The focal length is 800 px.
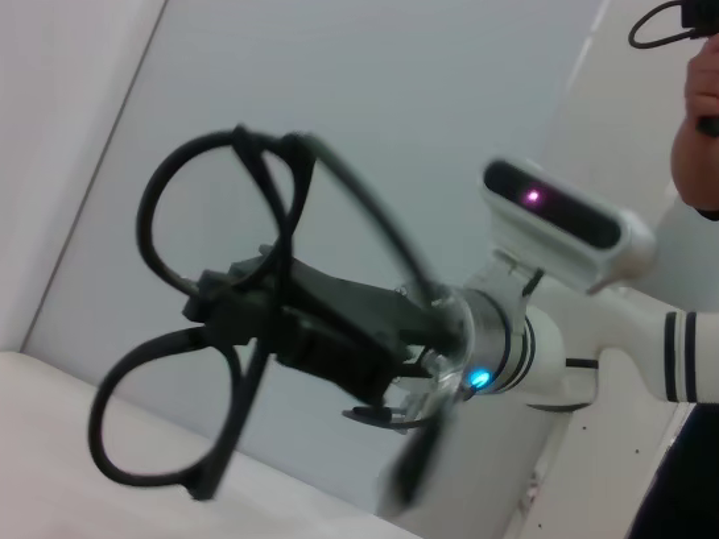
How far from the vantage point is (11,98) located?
0.631m

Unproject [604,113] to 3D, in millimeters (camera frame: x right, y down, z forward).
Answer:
(464, -294, 1530)

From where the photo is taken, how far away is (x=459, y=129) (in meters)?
0.770

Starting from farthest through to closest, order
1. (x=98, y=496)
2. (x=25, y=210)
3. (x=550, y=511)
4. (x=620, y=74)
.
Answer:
(x=550, y=511), (x=620, y=74), (x=25, y=210), (x=98, y=496)

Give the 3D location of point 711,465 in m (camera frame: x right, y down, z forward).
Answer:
(0.453, 0.254, 1.032)

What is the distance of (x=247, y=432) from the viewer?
30.99 inches

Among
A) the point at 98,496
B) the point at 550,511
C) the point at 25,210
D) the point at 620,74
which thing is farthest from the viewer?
the point at 550,511

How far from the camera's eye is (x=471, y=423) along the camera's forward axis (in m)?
1.864

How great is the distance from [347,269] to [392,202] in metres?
0.078

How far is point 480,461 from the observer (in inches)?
73.83

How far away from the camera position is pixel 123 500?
1.902ft

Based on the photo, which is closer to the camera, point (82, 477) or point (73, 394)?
point (82, 477)

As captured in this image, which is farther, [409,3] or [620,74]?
[620,74]

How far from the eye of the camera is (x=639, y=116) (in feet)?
5.035

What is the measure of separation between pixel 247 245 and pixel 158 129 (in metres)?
0.146

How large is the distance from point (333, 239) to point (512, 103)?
0.214m

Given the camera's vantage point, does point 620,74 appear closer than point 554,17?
No

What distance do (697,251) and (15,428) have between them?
1625 millimetres

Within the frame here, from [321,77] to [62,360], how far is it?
38.0cm

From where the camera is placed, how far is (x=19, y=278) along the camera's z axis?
0.752m

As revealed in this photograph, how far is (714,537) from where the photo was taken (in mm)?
1015

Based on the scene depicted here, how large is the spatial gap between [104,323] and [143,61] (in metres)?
0.263

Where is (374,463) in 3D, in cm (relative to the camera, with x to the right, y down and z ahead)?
(1.4, 18.8, 77.4)
